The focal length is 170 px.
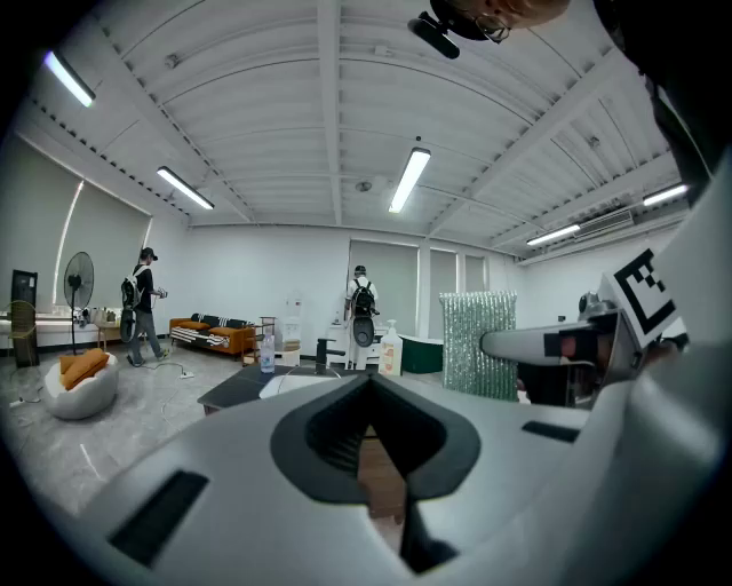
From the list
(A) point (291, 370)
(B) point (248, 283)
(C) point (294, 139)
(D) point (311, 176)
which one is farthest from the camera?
(B) point (248, 283)

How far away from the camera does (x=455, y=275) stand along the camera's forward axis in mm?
3749

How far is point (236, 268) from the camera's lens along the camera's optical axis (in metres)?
3.079

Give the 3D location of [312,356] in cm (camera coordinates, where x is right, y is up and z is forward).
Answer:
(-105.5, -126.3, 314.8)

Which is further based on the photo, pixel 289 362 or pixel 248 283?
pixel 248 283

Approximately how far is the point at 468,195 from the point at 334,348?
3.171m

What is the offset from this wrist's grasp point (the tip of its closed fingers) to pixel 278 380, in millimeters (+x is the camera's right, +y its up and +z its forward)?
(-429, -369, 602)

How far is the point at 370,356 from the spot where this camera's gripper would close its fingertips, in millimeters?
2895

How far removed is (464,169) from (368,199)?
155.0 centimetres

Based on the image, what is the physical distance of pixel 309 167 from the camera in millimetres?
1917

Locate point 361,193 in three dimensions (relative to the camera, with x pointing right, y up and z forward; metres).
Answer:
(-0.083, 1.588, 2.574)

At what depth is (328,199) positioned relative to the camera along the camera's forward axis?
2.735m

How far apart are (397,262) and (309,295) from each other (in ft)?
6.461

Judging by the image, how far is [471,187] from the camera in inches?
79.63

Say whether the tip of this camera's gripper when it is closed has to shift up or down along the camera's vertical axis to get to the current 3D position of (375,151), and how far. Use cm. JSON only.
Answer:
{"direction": "up", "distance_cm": 170.0}

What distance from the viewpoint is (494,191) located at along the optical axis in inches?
78.97

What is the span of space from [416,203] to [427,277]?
1584 millimetres

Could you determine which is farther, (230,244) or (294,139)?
(230,244)

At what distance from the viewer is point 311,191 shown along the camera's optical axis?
248.7 centimetres

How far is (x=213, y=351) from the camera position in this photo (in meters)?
2.467

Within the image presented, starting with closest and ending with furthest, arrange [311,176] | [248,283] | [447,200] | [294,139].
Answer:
1. [294,139]
2. [311,176]
3. [447,200]
4. [248,283]

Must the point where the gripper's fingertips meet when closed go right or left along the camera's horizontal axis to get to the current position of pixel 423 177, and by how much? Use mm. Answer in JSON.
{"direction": "right", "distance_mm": 774}

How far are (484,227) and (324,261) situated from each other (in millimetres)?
3443

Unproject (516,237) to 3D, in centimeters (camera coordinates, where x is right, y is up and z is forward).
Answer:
(314.2, 114.4, 286.7)

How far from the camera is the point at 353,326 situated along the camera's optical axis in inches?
100.20

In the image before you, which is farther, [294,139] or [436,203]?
[436,203]

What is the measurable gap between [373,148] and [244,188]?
2173mm
